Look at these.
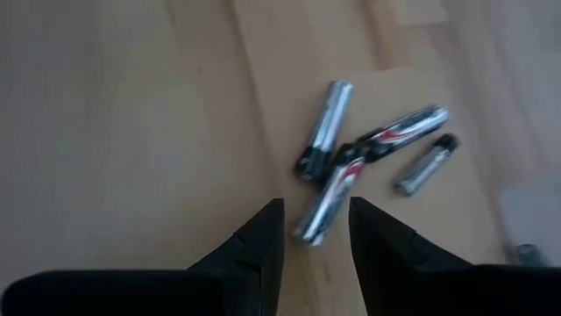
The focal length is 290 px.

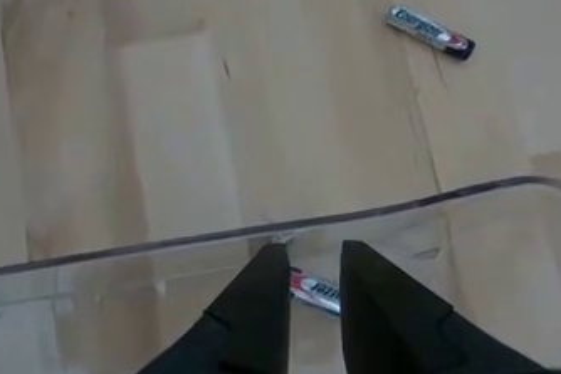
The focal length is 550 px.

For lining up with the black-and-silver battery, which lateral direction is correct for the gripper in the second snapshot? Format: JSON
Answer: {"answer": "right"}
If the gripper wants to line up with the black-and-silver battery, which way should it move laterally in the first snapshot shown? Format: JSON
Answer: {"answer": "right"}
